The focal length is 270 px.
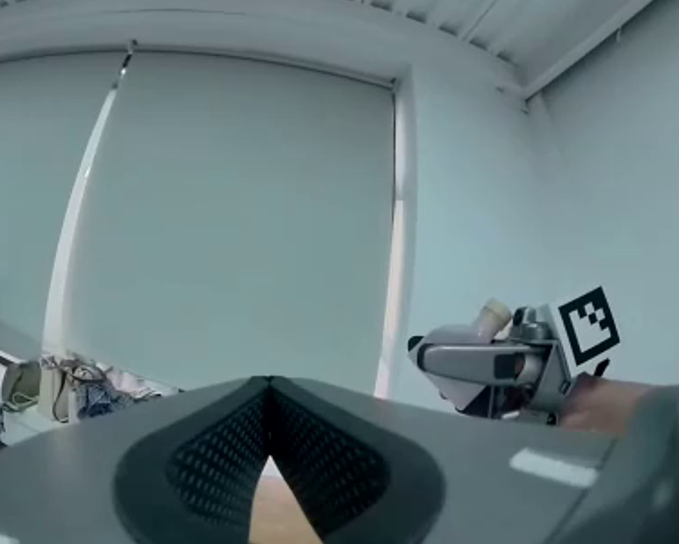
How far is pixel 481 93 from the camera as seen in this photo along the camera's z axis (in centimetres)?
158.8

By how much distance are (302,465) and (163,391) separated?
1.431 m

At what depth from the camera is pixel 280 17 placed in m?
1.165

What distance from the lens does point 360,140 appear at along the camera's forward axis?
1.484m

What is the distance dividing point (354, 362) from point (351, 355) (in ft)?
0.133

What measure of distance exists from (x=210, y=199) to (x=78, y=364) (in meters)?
1.073

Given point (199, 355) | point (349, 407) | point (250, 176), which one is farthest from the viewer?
point (250, 176)

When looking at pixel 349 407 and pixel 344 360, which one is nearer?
pixel 349 407

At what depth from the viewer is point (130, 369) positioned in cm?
106.2

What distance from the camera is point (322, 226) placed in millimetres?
1365

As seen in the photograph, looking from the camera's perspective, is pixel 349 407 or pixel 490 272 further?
pixel 490 272

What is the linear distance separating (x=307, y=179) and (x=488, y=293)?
1.102 metres

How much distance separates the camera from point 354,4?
127.6cm

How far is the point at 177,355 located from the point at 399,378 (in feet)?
3.385

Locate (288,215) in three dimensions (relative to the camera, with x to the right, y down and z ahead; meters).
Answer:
(-0.251, -0.280, 1.323)

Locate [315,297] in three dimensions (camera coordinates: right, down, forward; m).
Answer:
(-0.114, 0.123, 1.318)

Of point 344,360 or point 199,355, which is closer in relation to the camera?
point 199,355

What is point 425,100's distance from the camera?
4.695ft

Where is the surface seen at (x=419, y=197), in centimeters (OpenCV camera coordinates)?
(40.2, -35.4, 133.0)

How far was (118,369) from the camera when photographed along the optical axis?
3.409 ft

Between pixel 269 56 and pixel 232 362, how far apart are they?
5.929 ft

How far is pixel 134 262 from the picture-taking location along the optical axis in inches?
43.13

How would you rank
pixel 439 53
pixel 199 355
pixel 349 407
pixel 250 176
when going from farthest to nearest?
pixel 439 53 > pixel 250 176 > pixel 199 355 > pixel 349 407
